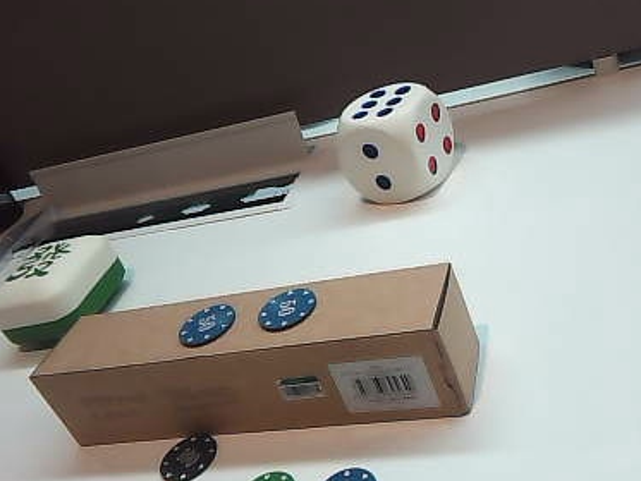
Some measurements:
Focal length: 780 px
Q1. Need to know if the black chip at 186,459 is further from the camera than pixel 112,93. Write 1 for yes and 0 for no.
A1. 0

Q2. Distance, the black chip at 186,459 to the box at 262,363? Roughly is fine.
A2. Around 9 cm.

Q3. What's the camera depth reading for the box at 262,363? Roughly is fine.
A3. Around 48 cm.

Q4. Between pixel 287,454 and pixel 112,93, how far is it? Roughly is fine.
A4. Around 58 cm.

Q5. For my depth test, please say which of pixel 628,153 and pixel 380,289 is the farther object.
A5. Pixel 628,153.

